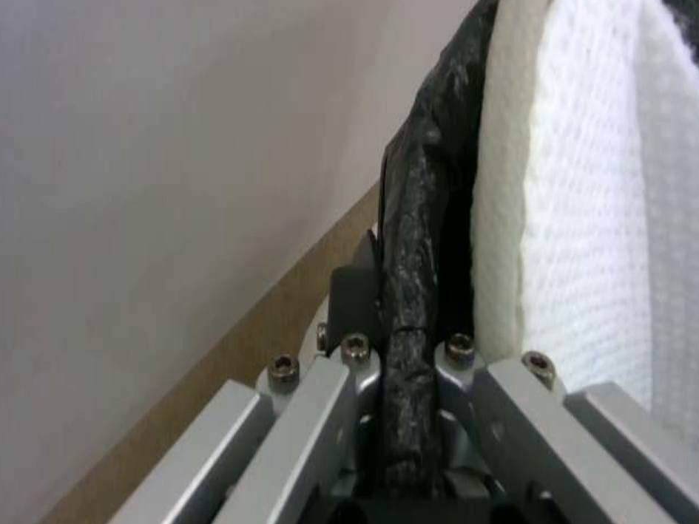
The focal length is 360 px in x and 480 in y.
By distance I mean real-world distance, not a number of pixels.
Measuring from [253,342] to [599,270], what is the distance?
45.5cm

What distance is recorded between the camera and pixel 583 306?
0.475 ft

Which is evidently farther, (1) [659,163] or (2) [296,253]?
(2) [296,253]

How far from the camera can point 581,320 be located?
0.14 meters

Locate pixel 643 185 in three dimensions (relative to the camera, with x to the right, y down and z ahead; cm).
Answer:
(13.0, -2.5, 15.9)

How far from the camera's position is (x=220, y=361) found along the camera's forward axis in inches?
20.35

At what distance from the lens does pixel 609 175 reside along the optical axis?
0.15 meters

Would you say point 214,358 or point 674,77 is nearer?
point 674,77

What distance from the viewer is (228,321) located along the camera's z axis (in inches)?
20.61

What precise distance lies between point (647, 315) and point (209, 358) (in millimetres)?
495

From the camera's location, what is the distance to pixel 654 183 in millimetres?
157

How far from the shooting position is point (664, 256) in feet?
0.54

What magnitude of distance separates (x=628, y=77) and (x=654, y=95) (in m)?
0.01

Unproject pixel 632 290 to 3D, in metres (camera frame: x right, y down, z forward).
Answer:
(0.129, 0.010, 0.165)

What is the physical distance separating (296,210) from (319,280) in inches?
3.70

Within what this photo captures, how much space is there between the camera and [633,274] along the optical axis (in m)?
0.16

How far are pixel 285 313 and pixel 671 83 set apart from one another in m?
0.47

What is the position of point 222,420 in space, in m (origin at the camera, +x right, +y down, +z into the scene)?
(-0.029, 0.027, 0.081)

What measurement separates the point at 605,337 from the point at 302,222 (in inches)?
16.97

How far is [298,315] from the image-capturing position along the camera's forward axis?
54.1 centimetres

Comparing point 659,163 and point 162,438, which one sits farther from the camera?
point 162,438
